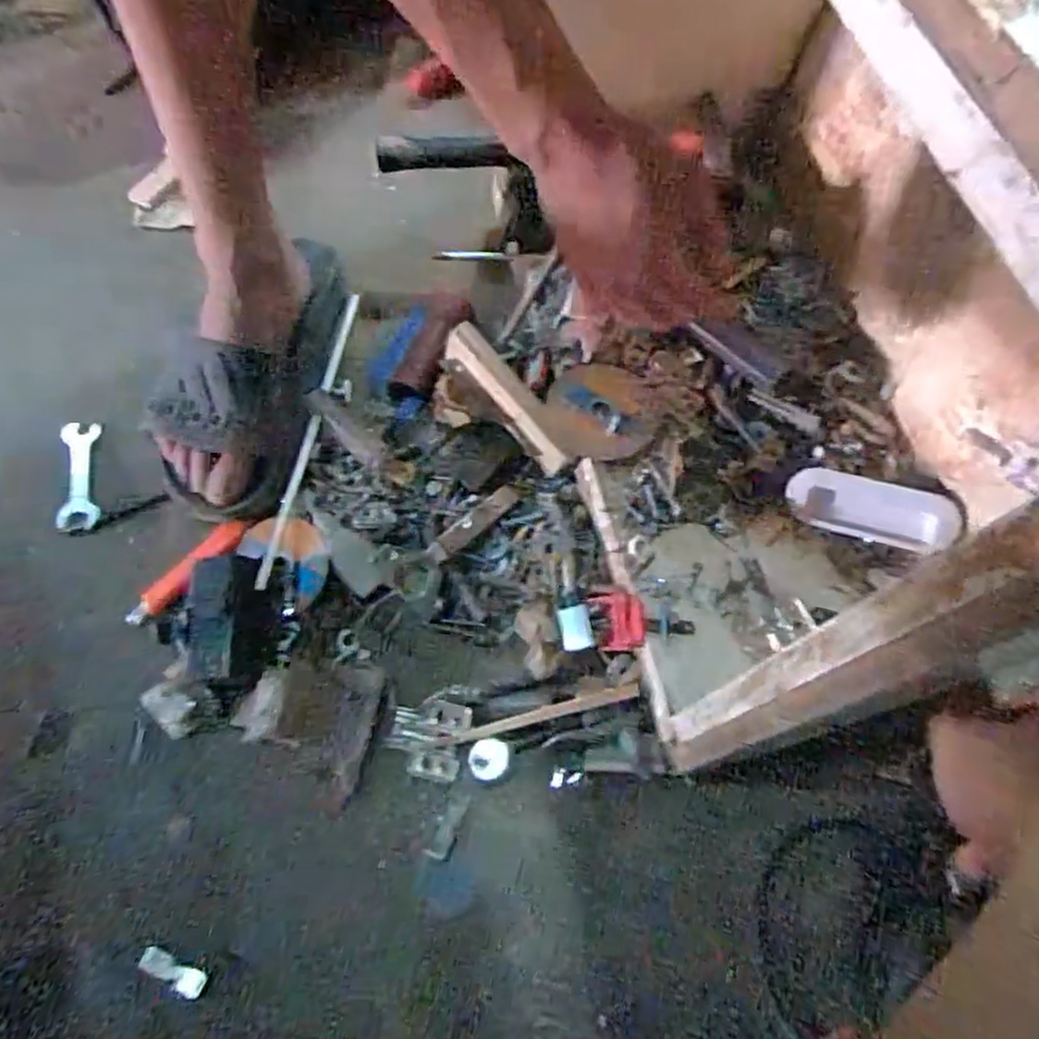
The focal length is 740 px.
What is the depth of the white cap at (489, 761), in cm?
49.1
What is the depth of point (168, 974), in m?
0.435
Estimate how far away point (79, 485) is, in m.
0.582
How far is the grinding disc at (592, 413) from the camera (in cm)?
54.5
